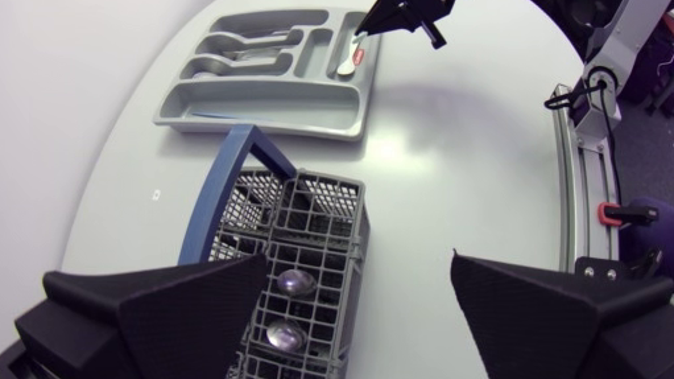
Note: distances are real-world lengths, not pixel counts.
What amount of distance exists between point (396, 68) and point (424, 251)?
29.8 centimetres

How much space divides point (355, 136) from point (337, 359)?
0.267 metres

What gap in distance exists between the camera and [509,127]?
38.2 cm

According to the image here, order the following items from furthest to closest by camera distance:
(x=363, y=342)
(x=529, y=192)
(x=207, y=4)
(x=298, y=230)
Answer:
(x=207, y=4) > (x=529, y=192) > (x=363, y=342) > (x=298, y=230)

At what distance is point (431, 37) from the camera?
1.189 feet

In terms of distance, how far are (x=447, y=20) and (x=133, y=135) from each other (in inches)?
26.74

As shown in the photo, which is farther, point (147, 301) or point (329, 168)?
point (329, 168)

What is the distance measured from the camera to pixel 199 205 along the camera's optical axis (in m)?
0.164

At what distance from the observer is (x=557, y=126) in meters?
0.360

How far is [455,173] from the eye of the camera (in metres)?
0.370

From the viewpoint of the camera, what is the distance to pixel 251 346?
8.53 inches

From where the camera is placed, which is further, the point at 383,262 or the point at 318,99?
the point at 318,99

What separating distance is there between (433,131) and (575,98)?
22.6 cm

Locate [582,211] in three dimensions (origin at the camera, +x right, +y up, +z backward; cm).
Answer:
(30.5, -3.0, -28.1)

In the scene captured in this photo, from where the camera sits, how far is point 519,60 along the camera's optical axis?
1.405ft

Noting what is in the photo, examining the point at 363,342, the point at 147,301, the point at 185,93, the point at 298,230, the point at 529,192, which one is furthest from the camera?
the point at 185,93

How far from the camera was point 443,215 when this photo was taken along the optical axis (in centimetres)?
35.2

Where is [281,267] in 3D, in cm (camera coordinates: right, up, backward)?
(-4.7, -6.5, -24.2)

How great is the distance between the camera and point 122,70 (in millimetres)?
539

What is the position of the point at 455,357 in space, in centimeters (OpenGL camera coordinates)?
(13.2, -19.3, -28.3)

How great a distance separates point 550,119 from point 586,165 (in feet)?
0.361

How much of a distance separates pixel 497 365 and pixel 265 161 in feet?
0.699

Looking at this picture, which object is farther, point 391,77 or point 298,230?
point 391,77
